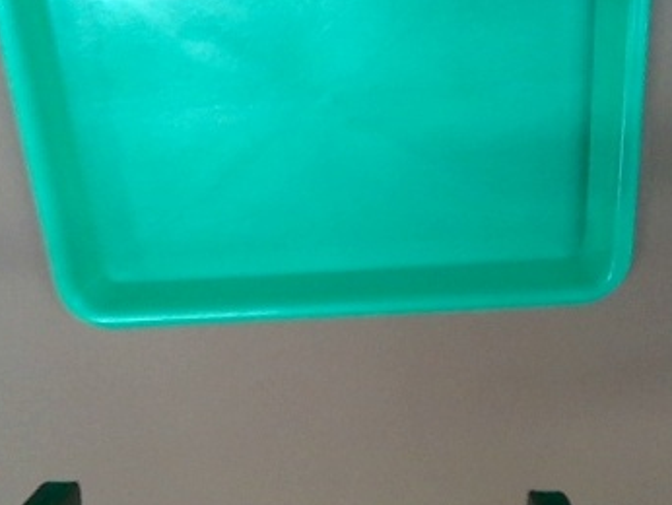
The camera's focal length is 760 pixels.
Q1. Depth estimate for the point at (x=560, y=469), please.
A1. 51.4 cm from the camera.

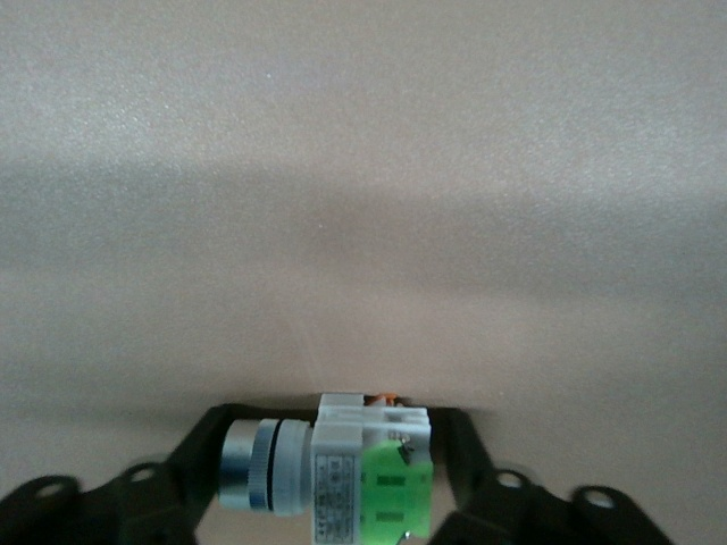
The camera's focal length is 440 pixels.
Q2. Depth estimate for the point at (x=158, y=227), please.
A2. 13.4 cm from the camera.

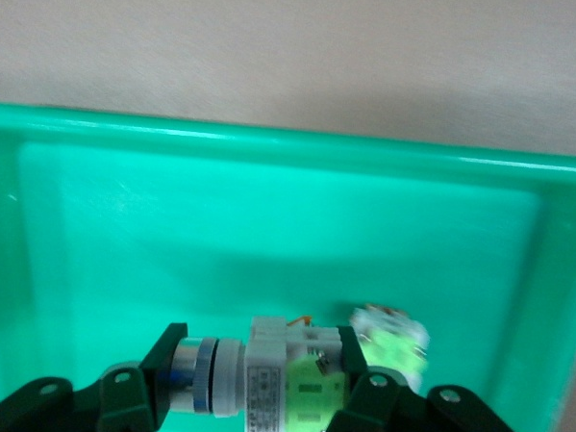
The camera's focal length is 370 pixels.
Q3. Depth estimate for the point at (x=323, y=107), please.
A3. 19.1 cm from the camera.

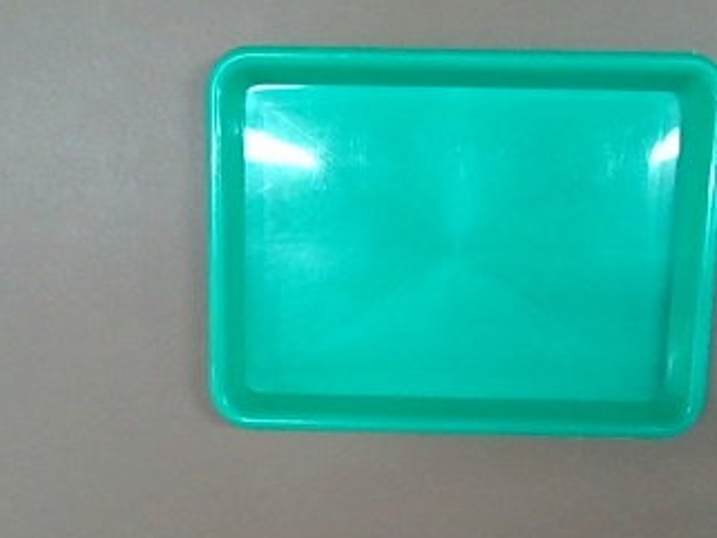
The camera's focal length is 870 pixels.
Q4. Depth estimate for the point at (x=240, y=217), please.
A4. 59.7 cm from the camera.

